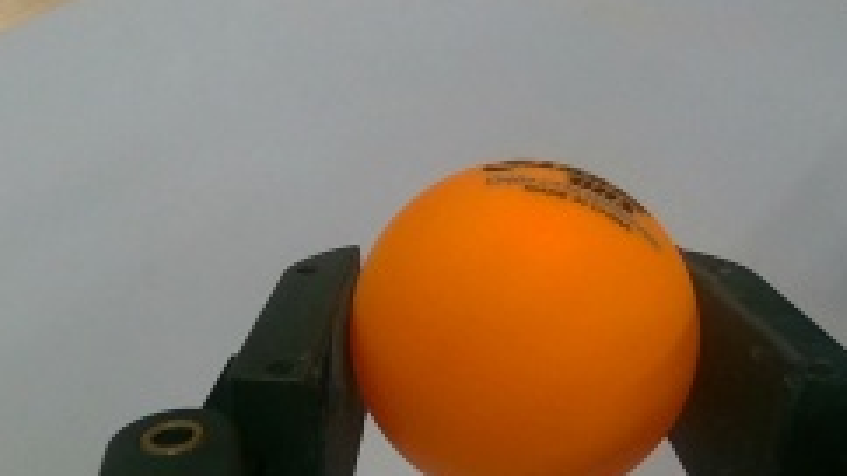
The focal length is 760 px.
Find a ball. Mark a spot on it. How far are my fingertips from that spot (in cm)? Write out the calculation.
Where the fingertips would meet: at (501, 314), depth ≈ 11.2 cm
Ball: at (523, 337), depth ≈ 8.1 cm
Ahead = object depth − fingertip depth = 8.1 − 11.2 = -3.1 cm
Right of the fingertips ≈ 0.0 cm
Down from the fingertips ≈ 0.2 cm
Distance = √(ahead² + right² + down²) = √((-3.1)² + 0.0² + 0.2²) = 3.1 cm
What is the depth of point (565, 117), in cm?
34.5
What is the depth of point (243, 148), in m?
0.303
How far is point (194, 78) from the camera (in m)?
0.317
